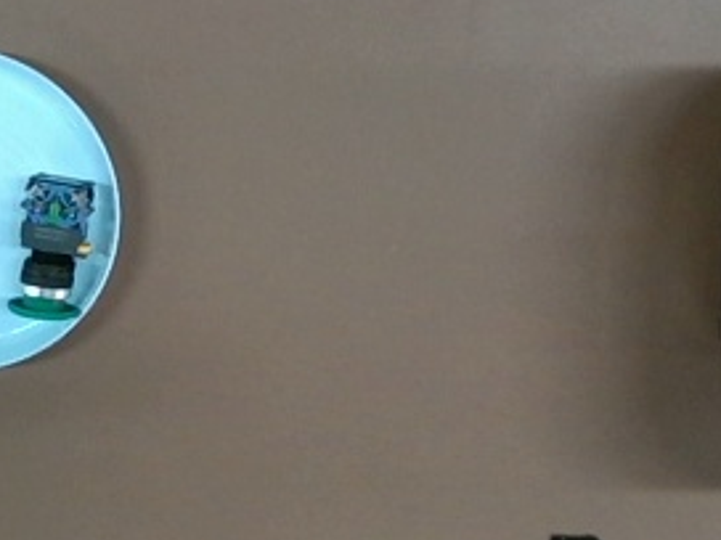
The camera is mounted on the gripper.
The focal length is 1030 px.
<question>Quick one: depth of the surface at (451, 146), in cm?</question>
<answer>It's about 58.5 centimeters away.</answer>
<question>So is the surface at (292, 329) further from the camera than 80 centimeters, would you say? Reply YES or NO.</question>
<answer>NO.</answer>
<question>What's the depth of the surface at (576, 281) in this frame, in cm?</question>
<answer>Its depth is about 60.8 centimeters.</answer>
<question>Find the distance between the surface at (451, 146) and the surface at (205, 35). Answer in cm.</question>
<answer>About 15.3 centimeters, straight-line.</answer>
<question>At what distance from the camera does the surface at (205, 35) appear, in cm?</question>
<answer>56.2 centimeters or so.</answer>
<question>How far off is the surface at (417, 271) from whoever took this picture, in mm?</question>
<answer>Looks like 600 millimeters.</answer>
